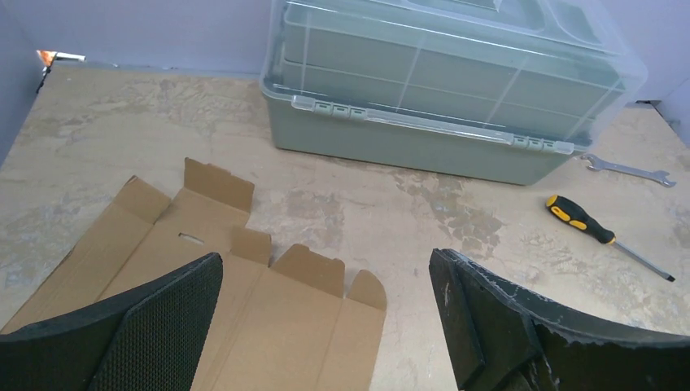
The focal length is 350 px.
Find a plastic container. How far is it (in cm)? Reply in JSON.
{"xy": [521, 68], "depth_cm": 35.8}
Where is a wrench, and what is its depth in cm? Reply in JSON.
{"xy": [600, 164], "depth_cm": 59.3}
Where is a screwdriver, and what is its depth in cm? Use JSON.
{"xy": [561, 207], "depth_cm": 49.5}
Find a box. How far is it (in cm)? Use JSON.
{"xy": [293, 340], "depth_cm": 35.5}
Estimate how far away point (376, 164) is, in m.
0.504
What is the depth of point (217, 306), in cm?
35.8
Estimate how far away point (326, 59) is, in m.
0.357
